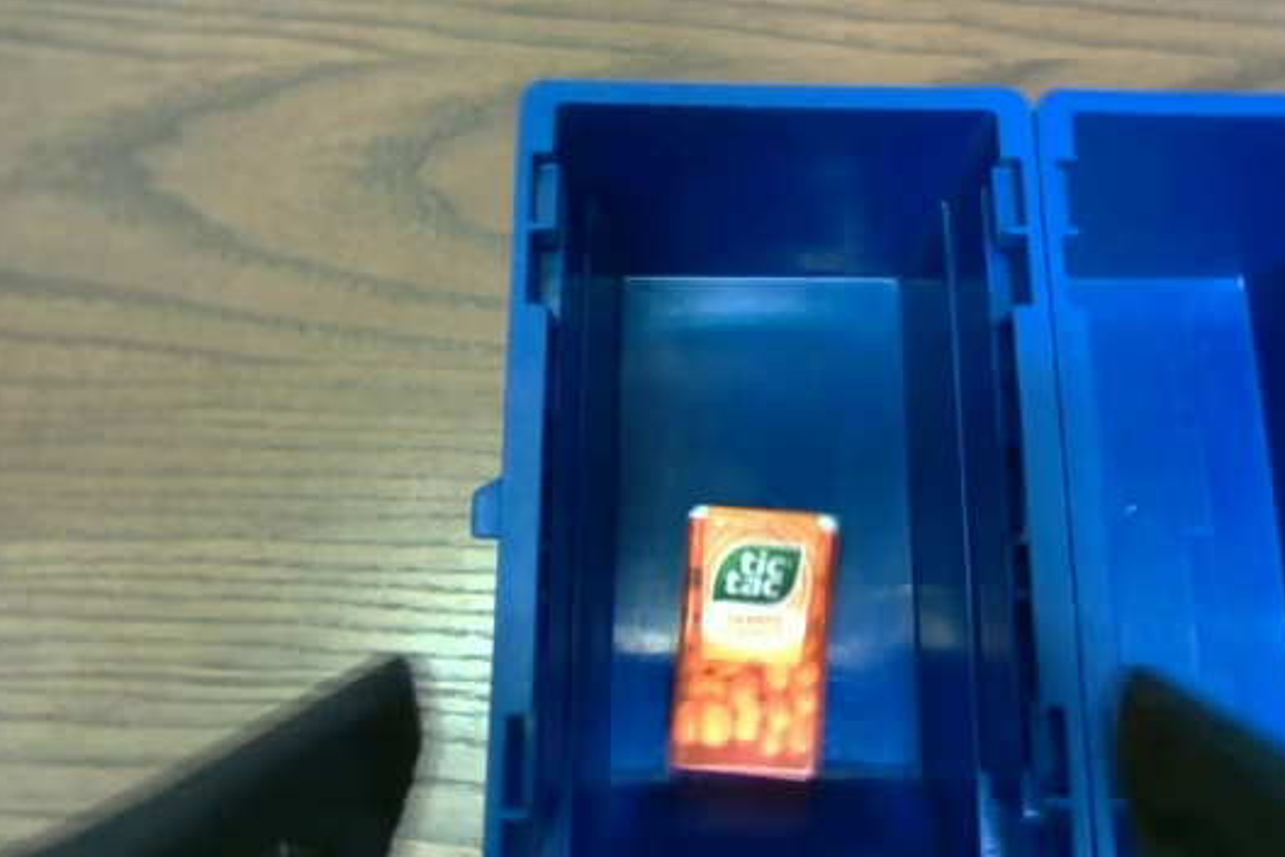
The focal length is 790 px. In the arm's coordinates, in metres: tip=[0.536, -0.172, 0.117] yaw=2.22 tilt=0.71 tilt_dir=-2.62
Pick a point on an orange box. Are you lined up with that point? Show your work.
Orange box: at (775, 605)
Where the gripper would land if lowered vertically: (733, 669)
Gap right in the image: about 0.009 m
Gap up in the image: about 0.015 m
Image right, in the arm's axes = (cos(yaw), sin(yaw)) = (cos(2.22), sin(2.22)) = (-0.605, 0.797)
Image up, in the arm's axes = (-sin(yaw), cos(yaw)) = (-0.797, -0.605)
Move = gap right * image right + gap up * image up = 0.009 * (-0.605, 0.797) + 0.015 * (-0.797, -0.605) = (-0.017, -0.002) m
New position = tip + move = (0.536, -0.172) + (-0.017, -0.002) = (0.519, -0.174) m
Length of the move = sqrt((-0.017)^2 + (-0.002)^2) = 0.017 m
Lined up (within 0.02 m)? 0.017 < 0.02, so yes
